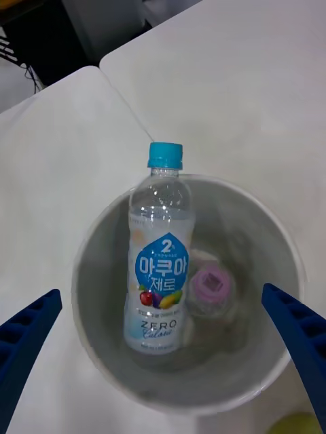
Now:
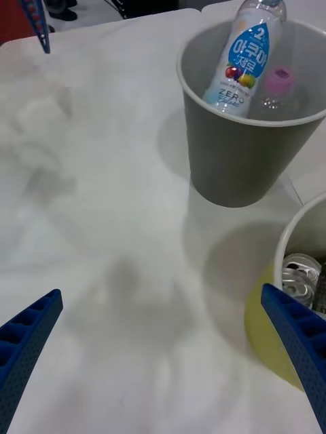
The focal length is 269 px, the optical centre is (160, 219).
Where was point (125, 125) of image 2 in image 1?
[59, 263]
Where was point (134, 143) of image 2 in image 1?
hidden
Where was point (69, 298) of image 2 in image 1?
out of view
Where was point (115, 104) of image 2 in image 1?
[40, 237]
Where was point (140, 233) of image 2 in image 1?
[117, 409]
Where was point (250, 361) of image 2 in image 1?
out of view
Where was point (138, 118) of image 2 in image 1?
[71, 248]
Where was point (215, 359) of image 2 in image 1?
out of view
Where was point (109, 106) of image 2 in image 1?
[34, 242]
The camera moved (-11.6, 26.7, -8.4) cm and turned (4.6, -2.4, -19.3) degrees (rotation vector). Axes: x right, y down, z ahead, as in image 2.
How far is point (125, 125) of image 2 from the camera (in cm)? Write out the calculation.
Match in image 1: (59, 263)
Lens distortion: small
Without the rotation = (59, 263) rotated by (-4.6, 2.4, 19.3) degrees = (58, 250)
Parallax in y = 250 − 125 = 125 px
Pixels from centre = 250 − 219 = 31 px
Depth = (focal length × move down − pixels from centre × move ahead) ÷ parallax = (269 × 26.7 − 31 × (-8.4)) ÷ 125 = (7182.3 − (-260.4)) ÷ 125 = 7442.7 ÷ 125 = 59.5 cm
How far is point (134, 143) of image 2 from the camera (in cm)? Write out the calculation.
Match in image 1: hidden, so can't triangulate
Depth ≈ 56.4 cm
